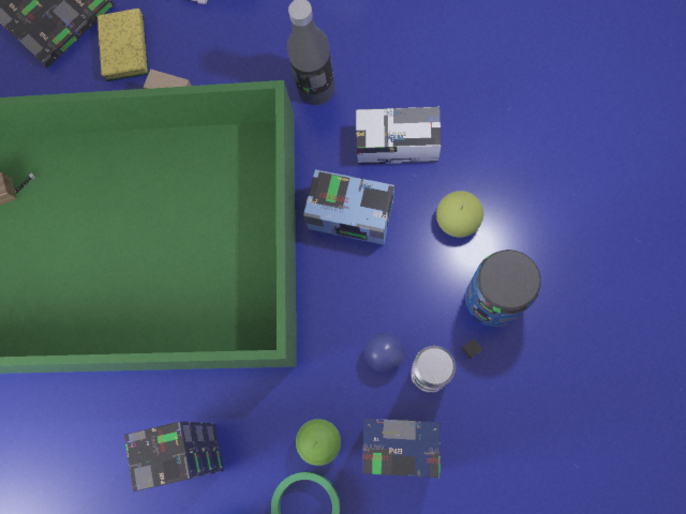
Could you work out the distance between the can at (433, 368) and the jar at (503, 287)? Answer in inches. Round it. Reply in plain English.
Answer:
About 5 inches apart.
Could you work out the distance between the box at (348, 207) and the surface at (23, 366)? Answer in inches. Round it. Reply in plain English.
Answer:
About 20 inches apart.
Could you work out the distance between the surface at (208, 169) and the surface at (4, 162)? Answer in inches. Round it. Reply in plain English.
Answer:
About 13 inches apart.
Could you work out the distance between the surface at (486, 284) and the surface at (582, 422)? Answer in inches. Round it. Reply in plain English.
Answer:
About 10 inches apart.
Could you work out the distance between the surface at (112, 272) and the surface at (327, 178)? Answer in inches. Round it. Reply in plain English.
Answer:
About 14 inches apart.
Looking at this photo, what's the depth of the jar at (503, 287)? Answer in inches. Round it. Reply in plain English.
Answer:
The jar at (503, 287) sits about 38 inches away.
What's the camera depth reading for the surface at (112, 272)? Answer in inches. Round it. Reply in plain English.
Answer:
It's roughly 45 inches from the lens.
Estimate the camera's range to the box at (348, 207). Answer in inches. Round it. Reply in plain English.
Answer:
About 42 inches from the camera.
